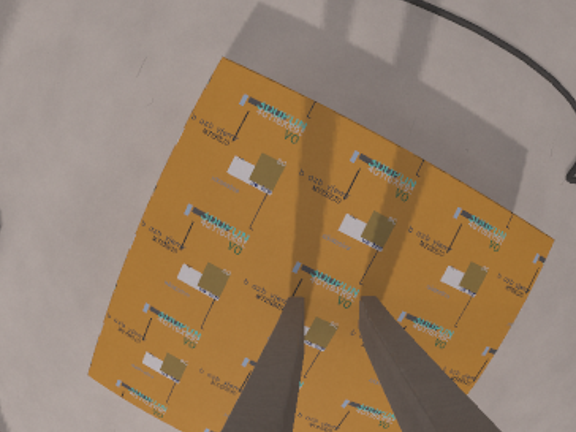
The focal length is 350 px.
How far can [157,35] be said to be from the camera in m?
0.180

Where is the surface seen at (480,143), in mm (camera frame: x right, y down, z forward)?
(109, -40, 177)

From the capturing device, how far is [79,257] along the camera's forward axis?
19.6 centimetres

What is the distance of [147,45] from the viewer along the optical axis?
0.180 m

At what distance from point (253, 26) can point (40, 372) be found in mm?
286

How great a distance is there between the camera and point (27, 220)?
0.196m

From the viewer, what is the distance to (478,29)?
0.541 ft

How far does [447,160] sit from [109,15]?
0.733 feet

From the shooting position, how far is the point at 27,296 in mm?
202

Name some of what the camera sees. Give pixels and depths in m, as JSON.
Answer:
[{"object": "box", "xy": [318, 238], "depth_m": 0.141}]

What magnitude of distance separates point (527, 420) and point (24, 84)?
0.437 metres

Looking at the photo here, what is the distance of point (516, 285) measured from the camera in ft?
0.455

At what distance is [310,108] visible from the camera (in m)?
0.135

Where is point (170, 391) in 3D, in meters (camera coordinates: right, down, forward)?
(-0.058, 0.086, 0.152)
